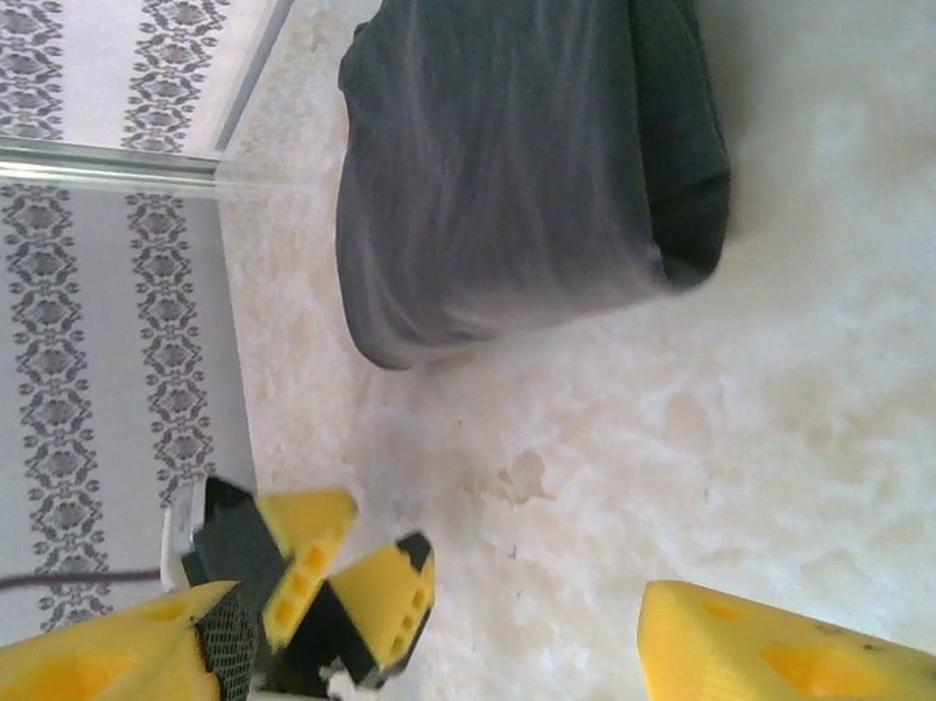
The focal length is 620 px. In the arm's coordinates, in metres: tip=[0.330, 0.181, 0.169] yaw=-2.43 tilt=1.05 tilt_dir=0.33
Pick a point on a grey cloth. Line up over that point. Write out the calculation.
Grey cloth: at (538, 164)
Going straight down, the gripper lands at: (908, 467)
Error right in the picture ≈ -0.099 m
Error up in the picture ≈ 0.097 m
Picture right, in the arm's axes = (cos(yaw), sin(yaw)) = (cos(-2.43), sin(-2.43)) = (-0.757, -0.653)
Picture up, in the arm's axes = (-sin(yaw), cos(yaw)) = (0.653, -0.757)
Move = error right × picture right + error up × picture up = -0.099 × (-0.757, -0.653) + 0.097 × (0.653, -0.757) = (0.138, -0.009) m
Goal = tip + move = (0.330, 0.181) + (0.138, -0.009) = (0.468, 0.172) m
Distance to move = √(0.138² + (-0.009)²) = 0.138 m
Already lined up (within 0.02 m)? 0.138 ≥ 0.02, so no
